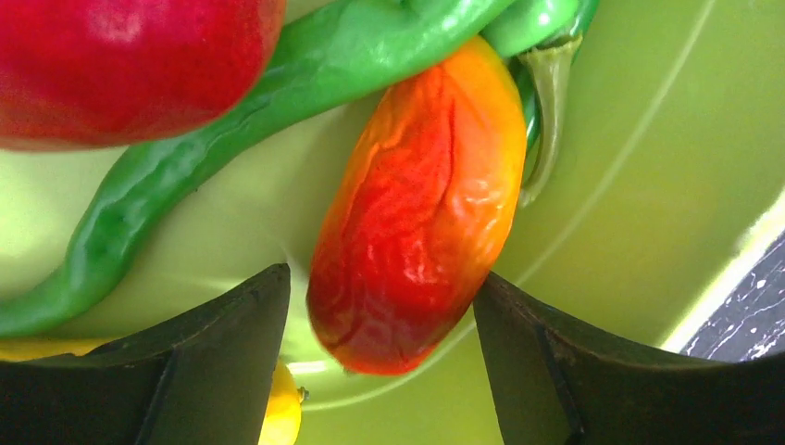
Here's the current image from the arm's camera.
<question>How much lateral travel brings the tool tip in line with the long green chilli?
Options: right by 3.8cm | left by 3.8cm</question>
<answer>left by 3.8cm</answer>
<question>What is the distance that the fingertips are from the round red fruit?
Options: 20.0cm | 5.6cm | 38.0cm | 10.6cm</question>
<answer>10.6cm</answer>
<question>Determine whether the oblong orange-red pepper is within 3cm of the end-effector fingertips.
Options: Yes | No</question>
<answer>No</answer>
